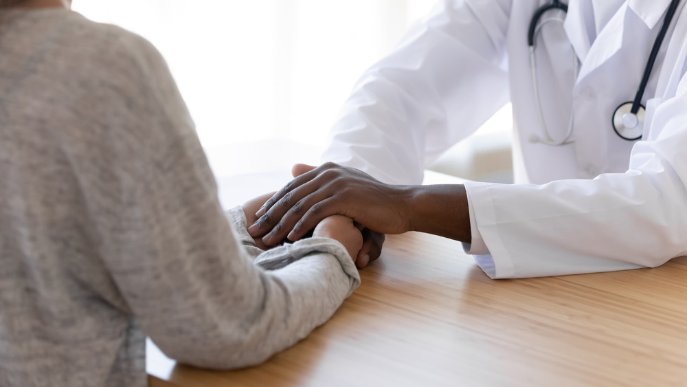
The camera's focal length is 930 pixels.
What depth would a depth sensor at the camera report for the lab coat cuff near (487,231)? Relative to the camera, the lab coat cuff near (487,231) sits at a depth of 122 cm.
